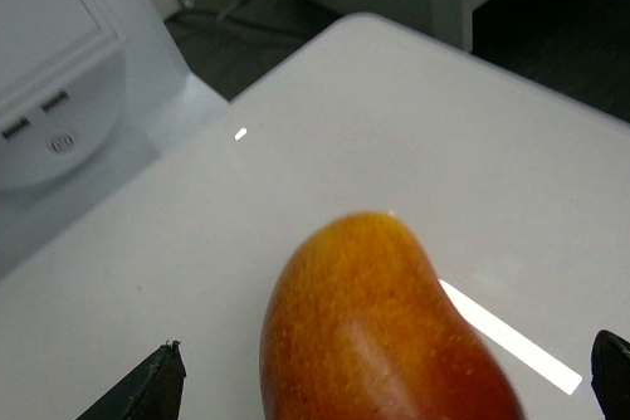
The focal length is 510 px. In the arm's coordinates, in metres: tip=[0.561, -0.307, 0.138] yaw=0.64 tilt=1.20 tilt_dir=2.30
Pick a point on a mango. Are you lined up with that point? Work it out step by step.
Mango: pixel (390, 387)
Where the gripper would land if lowered vertically: (392, 373)
Error right in the image: about -0.001 m
Error up in the image: about -0.003 m
Image right, in the arm's axes = (cos(yaw), sin(yaw)) = (cos(0.64), sin(0.64)) = (0.802, 0.597)
Image up, in the arm's axes = (-sin(yaw), cos(yaw)) = (-0.597, 0.802)
Move = error right * image right + error up * image up = -0.001 * (0.802, 0.597) + (-0.003) * (-0.597, 0.802) = (0.001, -0.003) m
New position = tip + move = (0.561, -0.307) + (0.001, -0.003) = (0.562, -0.310) m
Distance to move = sqrt(0.001^2 + (-0.003)^2) = 0.003 m
Lined up (within 0.02 m)? 0.003 < 0.02, so yes
